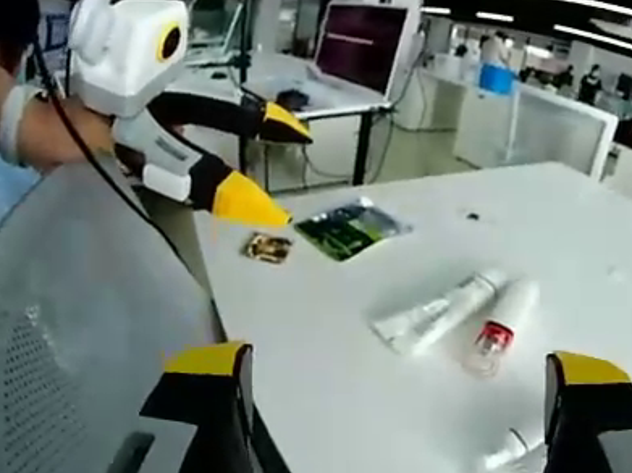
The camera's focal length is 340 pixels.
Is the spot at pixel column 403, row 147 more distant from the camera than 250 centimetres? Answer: yes
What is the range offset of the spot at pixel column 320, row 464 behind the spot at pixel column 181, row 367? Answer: 14 centimetres
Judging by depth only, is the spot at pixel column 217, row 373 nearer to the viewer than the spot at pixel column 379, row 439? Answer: yes
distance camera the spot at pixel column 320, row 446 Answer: 25 centimetres
